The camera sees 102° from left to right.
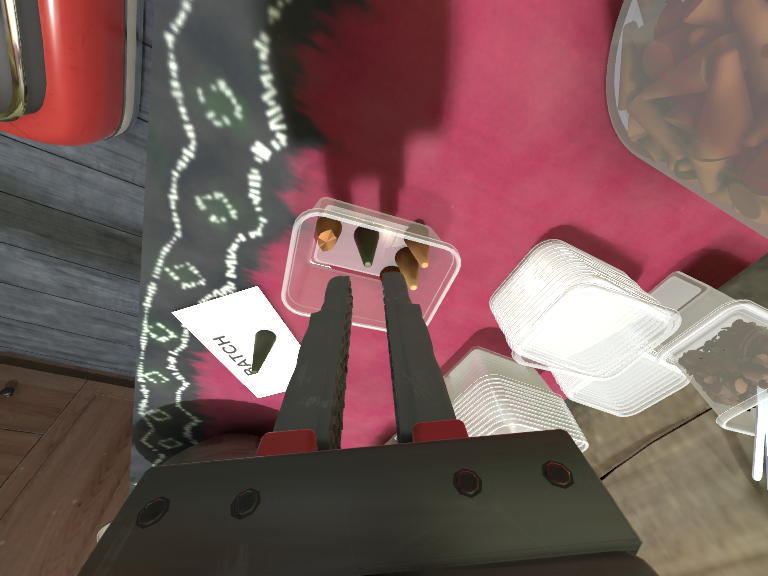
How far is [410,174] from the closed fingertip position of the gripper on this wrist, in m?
0.081

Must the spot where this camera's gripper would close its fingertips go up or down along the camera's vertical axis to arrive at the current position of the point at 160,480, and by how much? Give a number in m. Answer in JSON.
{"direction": "down", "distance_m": 0.035}

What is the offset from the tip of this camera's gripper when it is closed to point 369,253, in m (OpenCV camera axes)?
(0.000, -0.021, 0.024)

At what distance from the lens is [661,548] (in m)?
0.277

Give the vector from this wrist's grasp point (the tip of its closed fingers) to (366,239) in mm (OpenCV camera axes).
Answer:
(-2, -31, 33)

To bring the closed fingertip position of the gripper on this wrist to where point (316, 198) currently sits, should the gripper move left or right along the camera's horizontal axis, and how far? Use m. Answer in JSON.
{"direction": "left", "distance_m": 0.035}

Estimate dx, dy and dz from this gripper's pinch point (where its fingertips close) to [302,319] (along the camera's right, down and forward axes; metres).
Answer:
(-0.060, 0.027, 0.097)

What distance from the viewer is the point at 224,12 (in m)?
0.146

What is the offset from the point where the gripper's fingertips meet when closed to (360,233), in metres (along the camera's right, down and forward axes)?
(-0.007, -0.036, 0.039)

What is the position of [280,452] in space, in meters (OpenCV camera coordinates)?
(-0.023, 0.036, 0.068)

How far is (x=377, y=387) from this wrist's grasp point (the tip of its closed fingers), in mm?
193

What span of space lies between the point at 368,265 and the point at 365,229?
0.105ft

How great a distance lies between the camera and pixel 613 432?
13.47 inches

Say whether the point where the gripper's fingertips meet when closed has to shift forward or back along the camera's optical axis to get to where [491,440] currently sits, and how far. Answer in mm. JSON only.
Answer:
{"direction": "back", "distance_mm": 109}

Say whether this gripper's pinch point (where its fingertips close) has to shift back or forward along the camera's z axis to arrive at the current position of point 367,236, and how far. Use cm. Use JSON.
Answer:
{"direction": "forward", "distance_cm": 3.5}

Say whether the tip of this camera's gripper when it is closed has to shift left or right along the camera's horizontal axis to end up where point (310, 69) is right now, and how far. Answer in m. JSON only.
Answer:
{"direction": "left", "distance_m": 0.029}

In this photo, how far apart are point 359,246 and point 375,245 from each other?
0.034 ft

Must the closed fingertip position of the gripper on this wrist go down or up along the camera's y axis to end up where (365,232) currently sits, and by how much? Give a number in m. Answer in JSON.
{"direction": "up", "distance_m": 0.037}

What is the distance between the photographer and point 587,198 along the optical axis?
215 mm
